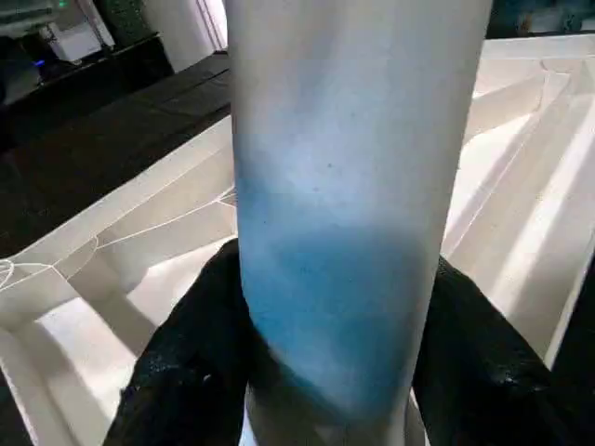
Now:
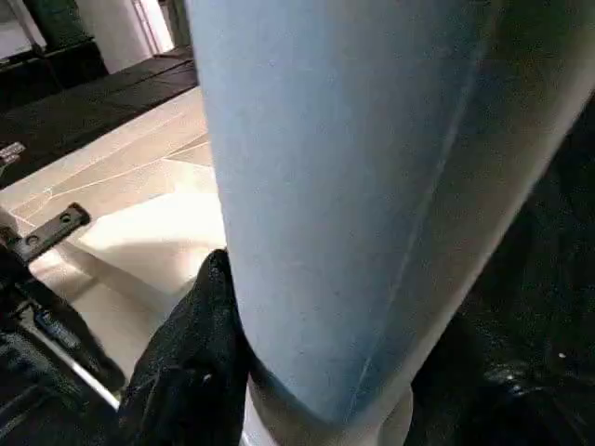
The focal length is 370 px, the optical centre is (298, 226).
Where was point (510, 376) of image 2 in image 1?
on the gripper
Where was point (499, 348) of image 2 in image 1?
on the gripper
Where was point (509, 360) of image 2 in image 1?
on the gripper
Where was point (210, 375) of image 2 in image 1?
on the gripper
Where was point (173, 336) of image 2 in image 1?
on the gripper
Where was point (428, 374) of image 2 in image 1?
on the gripper
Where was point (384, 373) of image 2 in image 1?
on the gripper
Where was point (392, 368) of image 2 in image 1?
on the gripper
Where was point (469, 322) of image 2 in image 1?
on the gripper
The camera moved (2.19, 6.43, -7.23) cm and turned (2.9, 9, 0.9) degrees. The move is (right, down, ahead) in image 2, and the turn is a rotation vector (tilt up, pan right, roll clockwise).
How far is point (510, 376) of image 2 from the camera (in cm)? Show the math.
In image 1: it moves with the camera, so can't triangulate
Estimated depth ≈ 6.4 cm
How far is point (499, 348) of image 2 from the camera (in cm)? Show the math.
In image 1: it moves with the camera, so can't triangulate
Estimated depth ≈ 7.0 cm
